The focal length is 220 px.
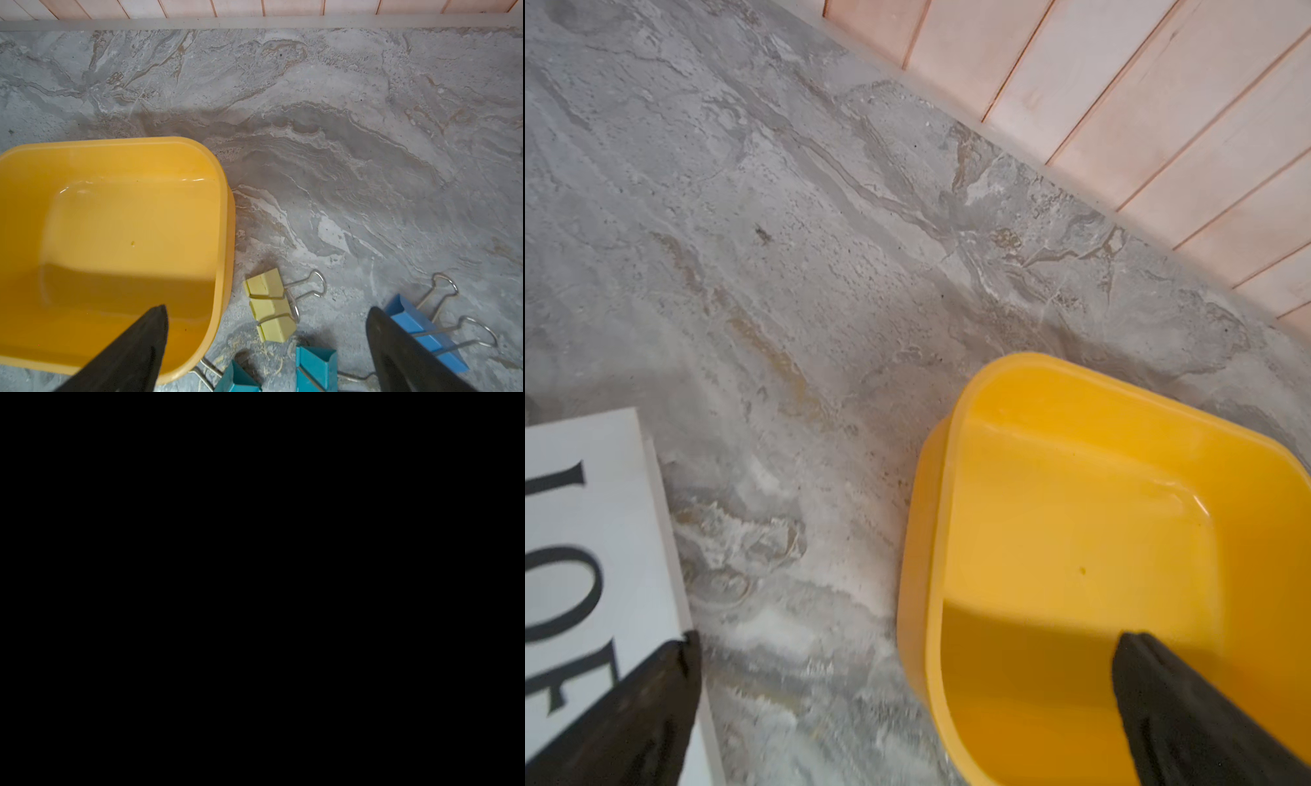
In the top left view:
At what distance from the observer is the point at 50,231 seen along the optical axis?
0.255 m

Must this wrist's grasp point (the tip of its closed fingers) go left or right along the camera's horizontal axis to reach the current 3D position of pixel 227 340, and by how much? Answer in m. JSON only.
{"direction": "left", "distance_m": 0.035}

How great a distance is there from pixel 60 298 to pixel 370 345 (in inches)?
12.06

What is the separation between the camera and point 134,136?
26.9cm

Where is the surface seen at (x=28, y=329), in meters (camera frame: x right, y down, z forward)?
(-0.205, 0.110, 0.199)

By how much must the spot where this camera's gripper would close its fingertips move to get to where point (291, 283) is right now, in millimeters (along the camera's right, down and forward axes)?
(25, 27, 110)

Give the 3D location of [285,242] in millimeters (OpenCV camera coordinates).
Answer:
(23, 42, 215)

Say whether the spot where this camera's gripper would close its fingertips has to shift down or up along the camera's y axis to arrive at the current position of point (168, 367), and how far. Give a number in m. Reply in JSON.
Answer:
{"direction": "down", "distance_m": 0.060}

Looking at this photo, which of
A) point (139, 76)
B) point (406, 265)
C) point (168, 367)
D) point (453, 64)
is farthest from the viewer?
point (139, 76)

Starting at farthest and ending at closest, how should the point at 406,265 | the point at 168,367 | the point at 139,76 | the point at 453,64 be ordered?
1. the point at 139,76
2. the point at 453,64
3. the point at 406,265
4. the point at 168,367

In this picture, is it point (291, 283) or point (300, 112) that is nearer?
point (291, 283)

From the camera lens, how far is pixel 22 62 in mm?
332

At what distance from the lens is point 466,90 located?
21.2 cm

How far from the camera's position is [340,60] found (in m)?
0.242

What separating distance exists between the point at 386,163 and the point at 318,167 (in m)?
0.065

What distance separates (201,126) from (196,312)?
185 mm

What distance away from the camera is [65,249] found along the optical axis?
0.832 feet

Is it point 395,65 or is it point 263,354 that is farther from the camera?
point 395,65

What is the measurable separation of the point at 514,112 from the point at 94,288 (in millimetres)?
452

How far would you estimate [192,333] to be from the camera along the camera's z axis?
20.2 centimetres

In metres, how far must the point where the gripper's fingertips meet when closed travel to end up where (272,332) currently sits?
0.108

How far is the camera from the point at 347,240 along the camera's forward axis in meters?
0.205

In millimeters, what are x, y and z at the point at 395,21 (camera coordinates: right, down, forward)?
(150, -183, 241)

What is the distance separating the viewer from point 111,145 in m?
0.191

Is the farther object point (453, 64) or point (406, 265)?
point (453, 64)

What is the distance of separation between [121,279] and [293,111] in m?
0.250

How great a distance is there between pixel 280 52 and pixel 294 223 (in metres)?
0.188
